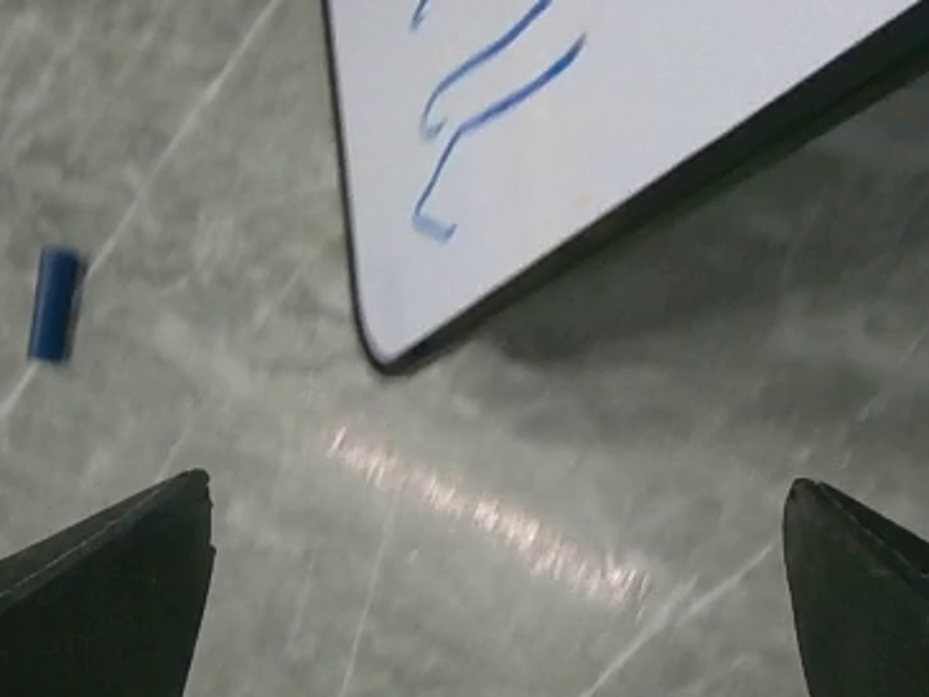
[request] Swinging the camera to the right, is the blue marker cap at 59,265 lost from view later or earlier than the middle of the current shot?
[reply] earlier
[request] Is nudging the blue marker cap at 59,265 to the left in the camera frame the way to close the gap between it and the gripper?
[reply] no
